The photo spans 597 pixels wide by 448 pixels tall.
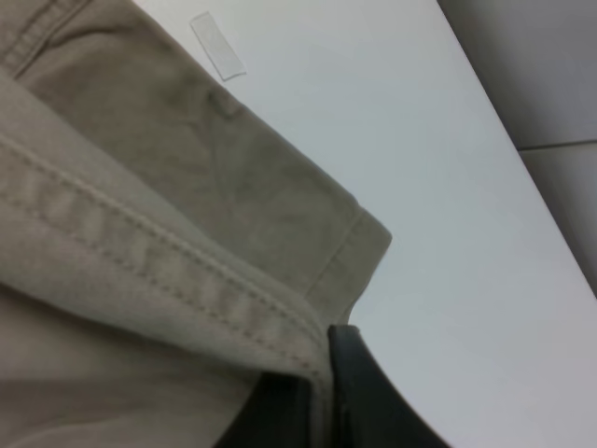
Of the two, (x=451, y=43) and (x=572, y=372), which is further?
(x=572, y=372)

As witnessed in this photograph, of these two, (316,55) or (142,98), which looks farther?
(316,55)

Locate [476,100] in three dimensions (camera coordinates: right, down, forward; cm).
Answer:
(9.9, -7.0, 32.4)

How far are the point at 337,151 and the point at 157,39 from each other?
4.01 inches

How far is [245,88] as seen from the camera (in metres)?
0.274

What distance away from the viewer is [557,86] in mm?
317

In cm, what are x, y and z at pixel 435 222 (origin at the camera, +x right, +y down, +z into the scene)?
(7.6, -0.1, 32.0)

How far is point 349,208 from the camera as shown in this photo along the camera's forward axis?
0.976ft

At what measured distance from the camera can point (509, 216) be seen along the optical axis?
0.339 metres

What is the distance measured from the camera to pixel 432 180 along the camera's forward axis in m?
0.317

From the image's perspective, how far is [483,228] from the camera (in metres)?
0.333

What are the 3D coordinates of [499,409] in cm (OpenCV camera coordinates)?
(12.0, 11.2, 34.6)

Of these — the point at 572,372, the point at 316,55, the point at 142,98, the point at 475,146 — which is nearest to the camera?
the point at 142,98

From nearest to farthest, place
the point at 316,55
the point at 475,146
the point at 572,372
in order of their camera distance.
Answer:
the point at 316,55 → the point at 475,146 → the point at 572,372

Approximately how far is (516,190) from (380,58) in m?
0.116

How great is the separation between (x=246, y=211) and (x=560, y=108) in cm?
18.9

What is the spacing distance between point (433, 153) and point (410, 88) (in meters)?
0.038

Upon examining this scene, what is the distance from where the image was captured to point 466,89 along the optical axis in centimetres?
32.1

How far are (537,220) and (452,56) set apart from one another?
113 mm

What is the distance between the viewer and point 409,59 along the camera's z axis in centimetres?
30.6

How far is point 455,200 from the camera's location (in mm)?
324

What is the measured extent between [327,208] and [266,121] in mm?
54

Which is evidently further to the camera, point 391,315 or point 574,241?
point 574,241
